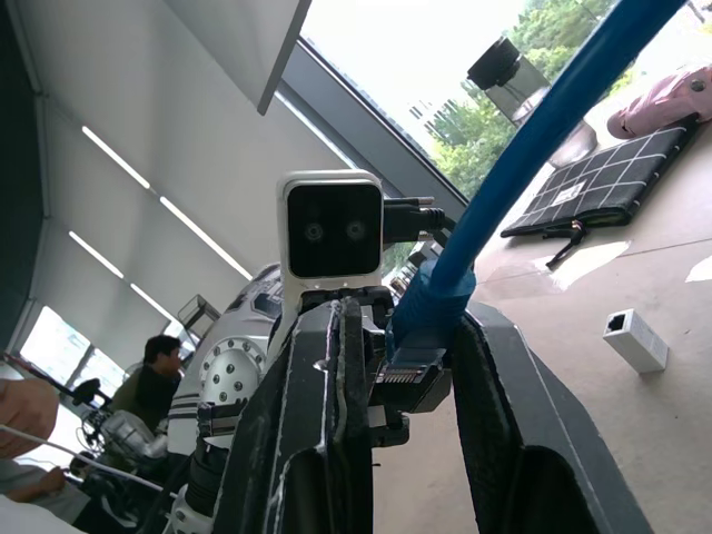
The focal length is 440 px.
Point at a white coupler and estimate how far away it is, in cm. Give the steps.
Location: (636, 340)
Edges: (622, 356), (651, 328)
Size in the image = √((651 - 622)² + (356 - 328)²) = 40 px
Physical size ≈ 2.4 cm
Depth = focal length × physical size / size in the image = 440 × 2.4 / 40 = 26.4 cm
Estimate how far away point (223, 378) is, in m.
0.260
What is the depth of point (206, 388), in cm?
26.2
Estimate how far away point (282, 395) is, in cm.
6.6
